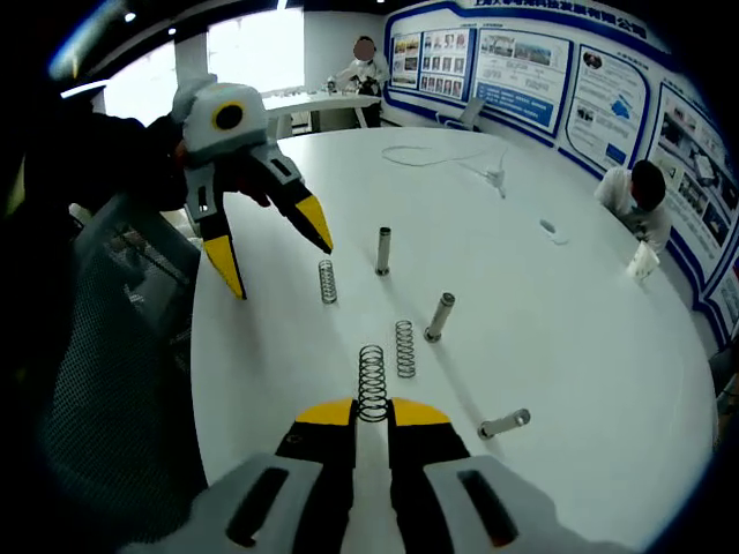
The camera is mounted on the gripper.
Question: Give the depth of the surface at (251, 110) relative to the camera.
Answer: about 137 millimeters

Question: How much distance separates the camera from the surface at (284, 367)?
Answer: about 198 millimeters

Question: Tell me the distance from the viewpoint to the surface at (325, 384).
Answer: about 191 millimeters

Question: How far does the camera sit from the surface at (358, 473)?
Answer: about 142 millimeters

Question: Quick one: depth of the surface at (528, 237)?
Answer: about 351 millimeters

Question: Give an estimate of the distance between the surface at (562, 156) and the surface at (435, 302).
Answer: about 2284 millimeters

